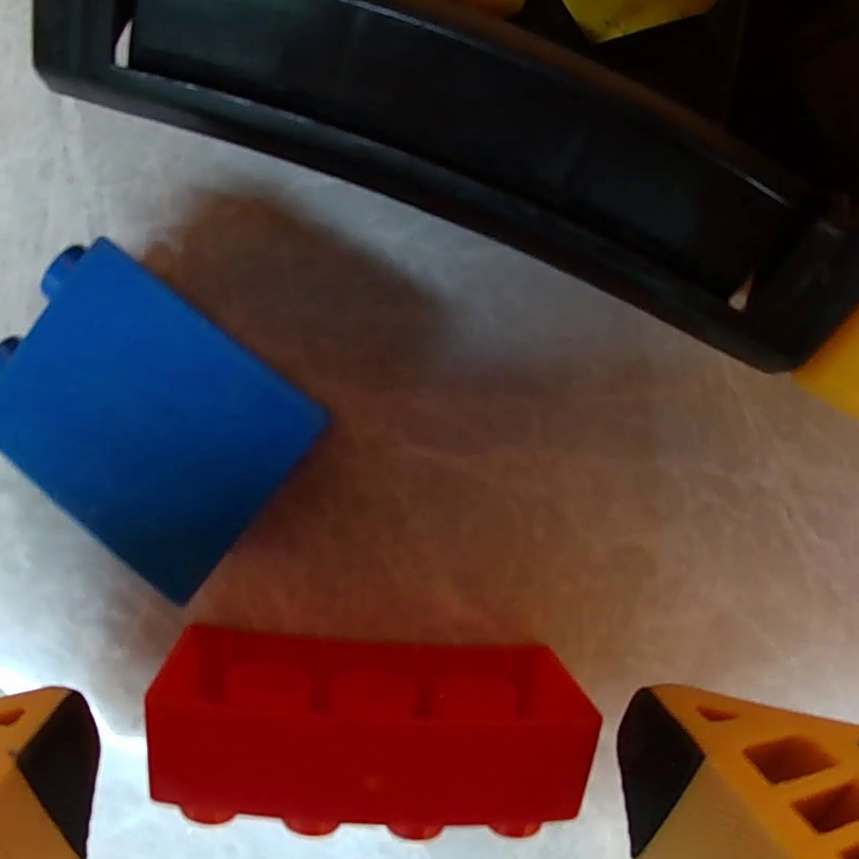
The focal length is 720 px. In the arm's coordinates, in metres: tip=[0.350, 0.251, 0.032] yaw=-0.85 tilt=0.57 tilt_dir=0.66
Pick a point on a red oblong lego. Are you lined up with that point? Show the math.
Red oblong lego: pixel (373, 737)
Going straight down, the gripper lands at: (357, 715)
Error right in the image: about 0.002 m
Error up in the image: about -0.002 m
Image right, in the arm's axes = (cos(yaw), sin(yaw)) = (cos(-0.85), sin(-0.85)) = (0.660, -0.751)
Image up, in the arm's axes = (-sin(yaw), cos(yaw)) = (0.751, 0.660)
Move = error right * image right + error up * image up = 0.002 * (0.660, -0.751) + (-0.002) * (0.751, 0.660) = (0.000, -0.003) m
Target = tip + move = (0.350, 0.251) + (0.000, -0.003) = (0.350, 0.248) m
Length of the move = sqrt(0.000^2 + (-0.003)^2) = 0.003 m
Lined up (within 0.02 m)? 0.003 < 0.02, so yes
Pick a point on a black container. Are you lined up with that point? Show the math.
Black container: pixel (417, 95)
Going straight down, the gripper lands at: (357, 715)
Error right in the image: about 0.007 m
Error up in the image: about 0.079 m
Image right, in the arm's axes = (cos(yaw), sin(yaw)) = (cos(-0.85), sin(-0.85)) = (0.660, -0.751)
Image up, in the arm's axes = (-sin(yaw), cos(yaw)) = (0.751, 0.660)
Move = error right * image right + error up * image up = 0.007 * (0.660, -0.751) + 0.079 * (0.751, 0.660) = (0.064, 0.047) m
Target = tip + move = (0.350, 0.251) + (0.064, 0.047) = (0.414, 0.298) m
Length of the move = sqrt(0.064^2 + 0.047^2) = 0.079 m
Lined up (within 0.02 m)? 0.079 >= 0.02, so no
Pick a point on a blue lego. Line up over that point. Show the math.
Blue lego: pixel (142, 412)
Going straight down, the gripper lands at: (357, 715)
Error right in the image: about -0.027 m
Error up in the image: about 0.042 m
Image right, in the arm's axes = (cos(yaw), sin(yaw)) = (cos(-0.85), sin(-0.85)) = (0.660, -0.751)
Image up, in the arm's axes = (-sin(yaw), cos(yaw)) = (0.751, 0.660)
Move = error right * image right + error up * image up = -0.027 * (0.660, -0.751) + 0.042 * (0.751, 0.660) = (0.014, 0.048) m
Target = tip + move = (0.350, 0.251) + (0.014, 0.048) = (0.364, 0.299) m
Length of the move = sqrt(0.014^2 + 0.048^2) = 0.050 m
Lined up to begin with (within 0.02 m)? 0.050 >= 0.02, so no
